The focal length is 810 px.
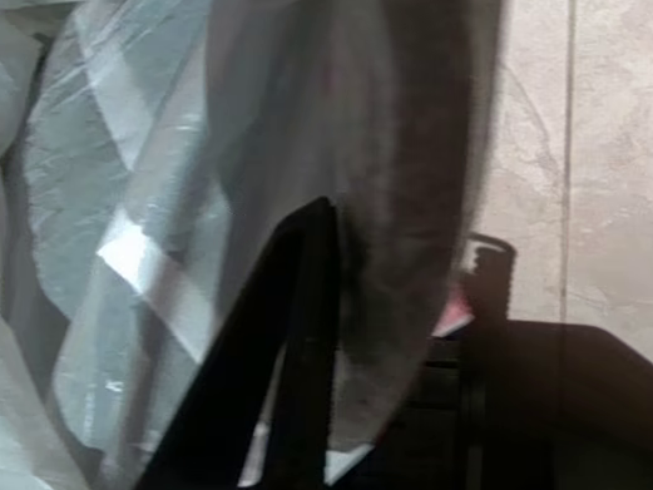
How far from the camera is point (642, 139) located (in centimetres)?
39.5

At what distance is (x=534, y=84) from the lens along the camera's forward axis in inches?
15.28

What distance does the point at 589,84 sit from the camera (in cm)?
38.1

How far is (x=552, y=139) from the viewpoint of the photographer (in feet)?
1.330

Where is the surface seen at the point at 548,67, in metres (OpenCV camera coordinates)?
(0.106, -0.086, 0.381)

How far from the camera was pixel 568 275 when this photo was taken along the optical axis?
465mm

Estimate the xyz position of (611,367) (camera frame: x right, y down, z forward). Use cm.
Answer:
(18.6, 8.1, 51.3)

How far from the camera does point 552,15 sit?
14.32 inches

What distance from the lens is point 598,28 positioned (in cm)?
36.3

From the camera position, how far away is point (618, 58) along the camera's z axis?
0.370 meters

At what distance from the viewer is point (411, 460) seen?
0.411 meters
